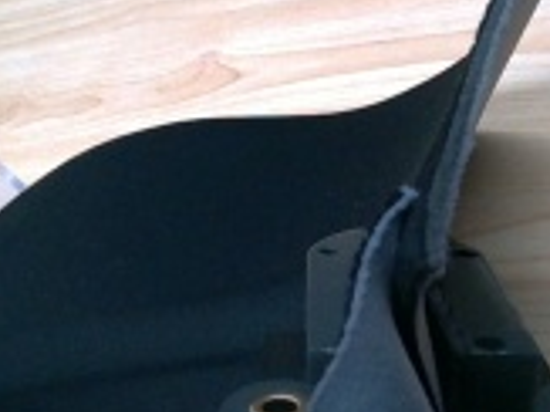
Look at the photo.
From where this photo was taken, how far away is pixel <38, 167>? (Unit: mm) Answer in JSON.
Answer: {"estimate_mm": 300}
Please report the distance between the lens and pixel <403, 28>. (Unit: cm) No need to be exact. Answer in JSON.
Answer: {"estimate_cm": 25}
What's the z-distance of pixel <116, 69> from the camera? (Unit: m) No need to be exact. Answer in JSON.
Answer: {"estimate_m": 0.32}
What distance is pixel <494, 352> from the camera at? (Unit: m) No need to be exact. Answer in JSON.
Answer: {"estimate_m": 0.08}
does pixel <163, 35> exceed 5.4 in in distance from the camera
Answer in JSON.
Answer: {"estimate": true}
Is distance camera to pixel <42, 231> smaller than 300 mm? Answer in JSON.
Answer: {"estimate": true}
